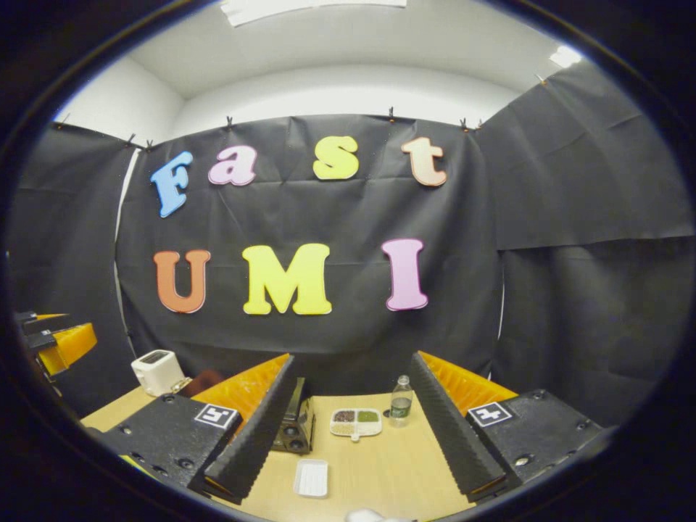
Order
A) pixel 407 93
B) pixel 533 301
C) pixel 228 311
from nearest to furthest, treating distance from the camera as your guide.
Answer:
1. pixel 533 301
2. pixel 228 311
3. pixel 407 93

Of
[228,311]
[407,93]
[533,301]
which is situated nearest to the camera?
[533,301]

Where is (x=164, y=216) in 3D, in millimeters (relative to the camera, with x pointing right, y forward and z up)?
(-824, 800, 234)

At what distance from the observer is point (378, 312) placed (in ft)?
2.801

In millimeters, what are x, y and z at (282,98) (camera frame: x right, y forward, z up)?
(-388, 1038, 1113)

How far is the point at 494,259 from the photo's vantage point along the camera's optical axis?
849 millimetres

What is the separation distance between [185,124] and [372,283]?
1474 mm

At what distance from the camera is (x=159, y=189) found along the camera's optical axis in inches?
30.98

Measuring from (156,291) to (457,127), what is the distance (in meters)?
1.753

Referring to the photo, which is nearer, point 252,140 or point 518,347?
point 518,347

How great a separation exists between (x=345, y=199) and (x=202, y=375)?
0.887 m

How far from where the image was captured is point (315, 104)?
1026 mm

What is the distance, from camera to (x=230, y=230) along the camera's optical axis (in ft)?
2.925

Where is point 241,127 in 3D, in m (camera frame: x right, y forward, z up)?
(-0.559, 0.951, 0.800)

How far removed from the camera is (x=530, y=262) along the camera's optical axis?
2.114 ft

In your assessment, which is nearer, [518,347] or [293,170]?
[518,347]

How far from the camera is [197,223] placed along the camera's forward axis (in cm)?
86.6

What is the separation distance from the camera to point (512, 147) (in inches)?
26.57

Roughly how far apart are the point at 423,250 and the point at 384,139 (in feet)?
2.075

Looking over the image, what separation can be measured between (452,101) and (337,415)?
1861 mm

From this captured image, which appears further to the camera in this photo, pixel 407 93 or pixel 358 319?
pixel 407 93

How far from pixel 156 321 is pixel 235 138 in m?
1.074

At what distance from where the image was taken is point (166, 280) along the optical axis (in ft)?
2.561
